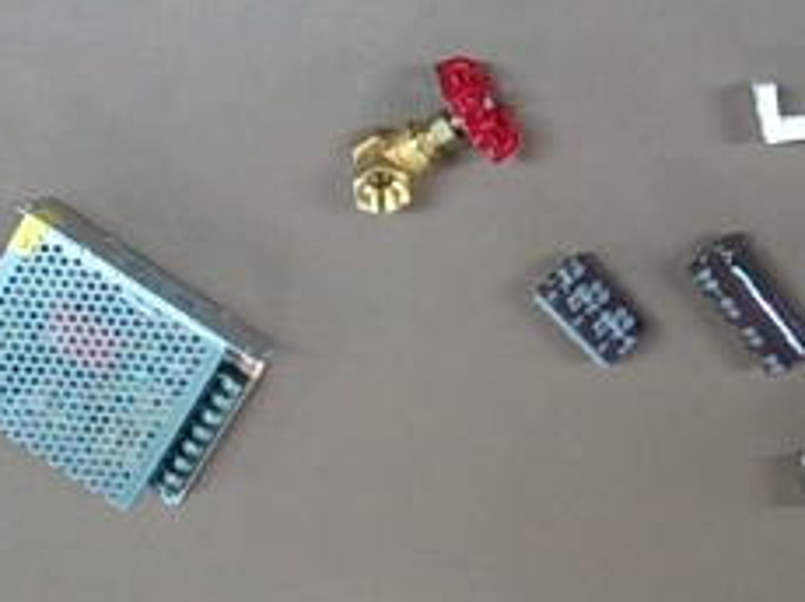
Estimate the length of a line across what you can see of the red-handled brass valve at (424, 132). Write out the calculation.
Physical size: about 7.3 cm
Edge pixels: (354, 166), (500, 98)
Size in the image = sqrt((500 - 354)^2 + (166 - 98)^2) = 161 px
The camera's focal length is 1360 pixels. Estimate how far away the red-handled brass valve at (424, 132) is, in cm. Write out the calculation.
Depth = focal length * physical size / size in the image = 1360 * 7.3 / 161 = 61.7 cm
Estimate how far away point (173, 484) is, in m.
0.654
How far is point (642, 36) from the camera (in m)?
0.610
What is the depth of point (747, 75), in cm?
60.9
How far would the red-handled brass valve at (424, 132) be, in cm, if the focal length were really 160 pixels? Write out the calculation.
Depth = focal length * physical size / size in the image = 160 * 7.3 / 161 = 7.3 cm
